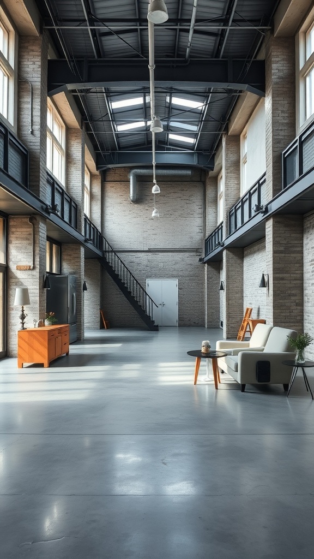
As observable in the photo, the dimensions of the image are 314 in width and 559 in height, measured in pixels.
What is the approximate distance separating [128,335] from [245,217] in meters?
6.81

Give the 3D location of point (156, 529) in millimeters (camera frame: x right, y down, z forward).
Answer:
(-5, 1619, 2770)

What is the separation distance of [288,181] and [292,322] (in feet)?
10.4

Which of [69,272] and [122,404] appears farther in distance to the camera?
[69,272]

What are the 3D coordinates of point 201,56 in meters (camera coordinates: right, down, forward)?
(1.27, -6.28, 12.05)

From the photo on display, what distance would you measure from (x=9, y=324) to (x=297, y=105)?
8.57m

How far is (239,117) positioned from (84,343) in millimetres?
9213

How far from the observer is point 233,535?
2705mm

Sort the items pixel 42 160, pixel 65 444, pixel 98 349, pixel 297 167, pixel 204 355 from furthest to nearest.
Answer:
pixel 98 349
pixel 42 160
pixel 297 167
pixel 204 355
pixel 65 444

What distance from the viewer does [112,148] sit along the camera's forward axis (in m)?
19.7

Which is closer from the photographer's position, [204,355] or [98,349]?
[204,355]

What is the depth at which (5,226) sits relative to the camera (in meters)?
10.3

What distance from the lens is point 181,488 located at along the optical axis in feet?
11.0

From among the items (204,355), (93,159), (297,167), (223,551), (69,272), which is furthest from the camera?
(93,159)

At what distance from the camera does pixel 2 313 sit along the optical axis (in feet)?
33.4

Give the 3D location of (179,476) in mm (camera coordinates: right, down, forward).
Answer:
(189, 1647, 3572)

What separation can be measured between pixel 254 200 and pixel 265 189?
4.98ft

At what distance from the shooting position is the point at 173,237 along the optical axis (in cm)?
2223

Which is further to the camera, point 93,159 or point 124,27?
point 93,159

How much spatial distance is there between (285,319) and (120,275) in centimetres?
1328

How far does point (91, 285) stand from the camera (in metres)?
21.0

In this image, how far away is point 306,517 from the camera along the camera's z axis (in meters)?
2.91

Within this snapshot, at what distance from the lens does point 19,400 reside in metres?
6.25
